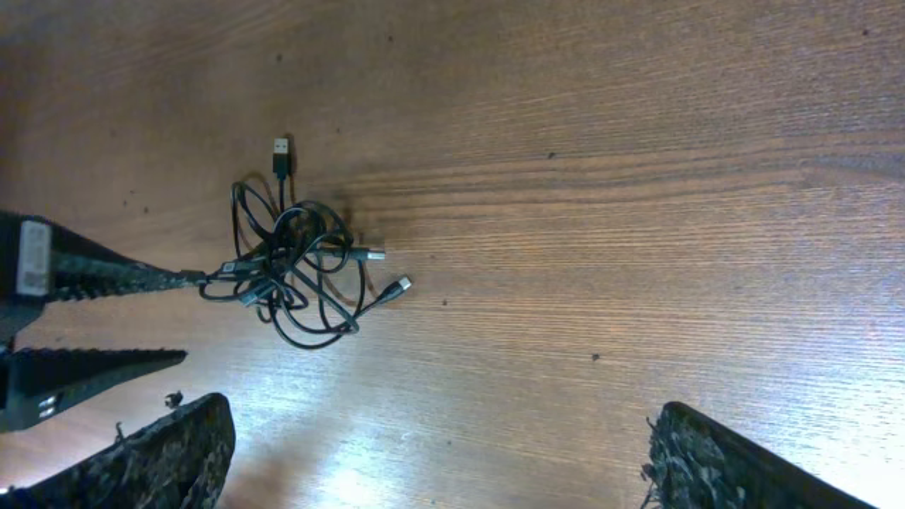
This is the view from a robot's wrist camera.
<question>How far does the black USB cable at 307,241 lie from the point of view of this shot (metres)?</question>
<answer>0.359 m.</answer>
